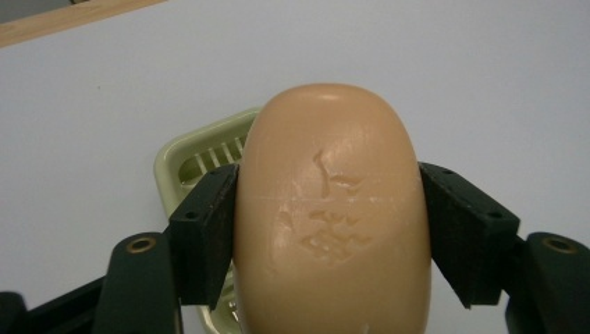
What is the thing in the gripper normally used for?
Washing hands or body
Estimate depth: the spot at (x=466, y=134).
21.6 centimeters
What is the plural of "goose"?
The plural of "goose" is "geese".
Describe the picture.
A black gripper holds a peach-coloured bar of soap in front of a pale green slotted dish on a white surface.
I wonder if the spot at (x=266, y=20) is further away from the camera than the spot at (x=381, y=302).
yes
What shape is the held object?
It is a rounded oblong.
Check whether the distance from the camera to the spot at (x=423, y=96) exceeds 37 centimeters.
no
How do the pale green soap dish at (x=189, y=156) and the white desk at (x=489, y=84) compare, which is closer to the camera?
the pale green soap dish
